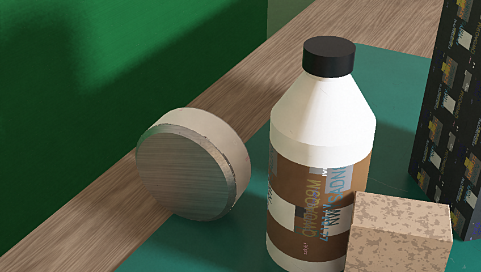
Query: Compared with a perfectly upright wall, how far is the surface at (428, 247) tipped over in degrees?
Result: 0°
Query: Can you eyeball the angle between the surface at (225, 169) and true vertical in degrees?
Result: 19°
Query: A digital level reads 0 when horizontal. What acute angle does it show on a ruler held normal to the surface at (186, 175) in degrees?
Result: 0°
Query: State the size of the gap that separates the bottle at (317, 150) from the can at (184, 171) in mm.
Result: 21 millimeters
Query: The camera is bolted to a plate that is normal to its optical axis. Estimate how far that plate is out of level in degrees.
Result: 56°
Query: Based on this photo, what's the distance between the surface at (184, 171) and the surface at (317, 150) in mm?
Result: 116 millimeters
